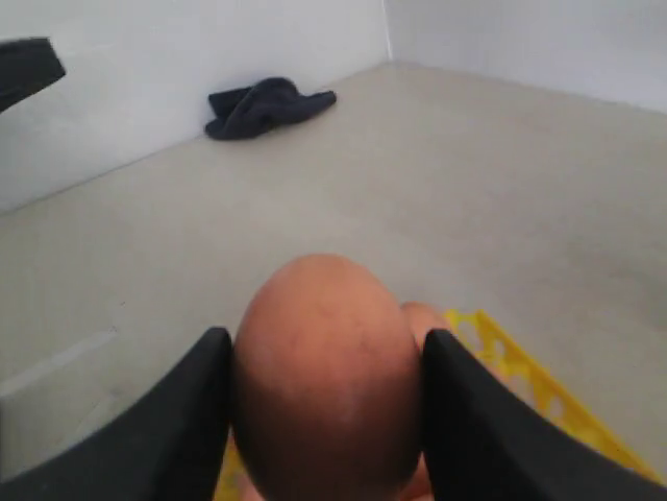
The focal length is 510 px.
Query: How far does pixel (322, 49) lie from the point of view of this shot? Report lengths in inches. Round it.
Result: That's 35 in.
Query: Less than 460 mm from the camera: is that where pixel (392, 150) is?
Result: No
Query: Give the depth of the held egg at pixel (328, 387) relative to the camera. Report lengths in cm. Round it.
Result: Around 9 cm.
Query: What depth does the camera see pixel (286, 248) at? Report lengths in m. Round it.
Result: Its depth is about 0.50 m.
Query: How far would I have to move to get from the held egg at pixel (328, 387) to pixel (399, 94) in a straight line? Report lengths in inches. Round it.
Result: I'd say 30 in.
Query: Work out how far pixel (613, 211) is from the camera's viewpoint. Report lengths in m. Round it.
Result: Close to 0.44 m.
